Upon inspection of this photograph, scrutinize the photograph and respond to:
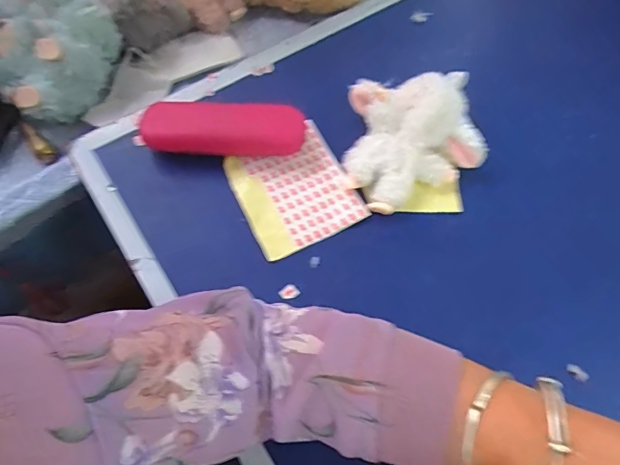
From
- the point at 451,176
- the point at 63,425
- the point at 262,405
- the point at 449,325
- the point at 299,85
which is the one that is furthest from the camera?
the point at 299,85

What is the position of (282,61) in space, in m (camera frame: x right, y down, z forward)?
(-0.030, -0.186, 0.481)

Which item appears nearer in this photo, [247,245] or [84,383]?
[84,383]

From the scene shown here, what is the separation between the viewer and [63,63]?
411mm

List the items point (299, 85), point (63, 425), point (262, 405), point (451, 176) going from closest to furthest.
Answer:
point (63, 425) < point (262, 405) < point (451, 176) < point (299, 85)

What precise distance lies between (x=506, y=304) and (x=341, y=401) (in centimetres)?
20.9

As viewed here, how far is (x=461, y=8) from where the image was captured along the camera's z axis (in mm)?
519

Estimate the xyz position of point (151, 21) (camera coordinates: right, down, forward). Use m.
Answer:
(-0.169, -0.224, 0.470)

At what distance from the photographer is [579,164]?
1.420 feet

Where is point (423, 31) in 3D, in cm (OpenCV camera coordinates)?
(12.9, -22.9, 50.7)

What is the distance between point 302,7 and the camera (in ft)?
1.67

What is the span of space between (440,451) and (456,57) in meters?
0.41

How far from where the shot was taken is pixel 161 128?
0.40m

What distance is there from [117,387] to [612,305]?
1.305 feet

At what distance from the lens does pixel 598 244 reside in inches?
16.07

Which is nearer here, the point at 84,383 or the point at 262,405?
the point at 84,383

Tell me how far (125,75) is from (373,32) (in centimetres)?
27.3

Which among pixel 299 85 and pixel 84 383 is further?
pixel 299 85

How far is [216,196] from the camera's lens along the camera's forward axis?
16.09 inches

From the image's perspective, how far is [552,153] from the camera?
0.43m

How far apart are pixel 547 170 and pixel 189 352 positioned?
36.6 centimetres

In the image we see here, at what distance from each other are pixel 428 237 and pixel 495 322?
0.09 meters

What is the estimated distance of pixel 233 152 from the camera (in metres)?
0.41
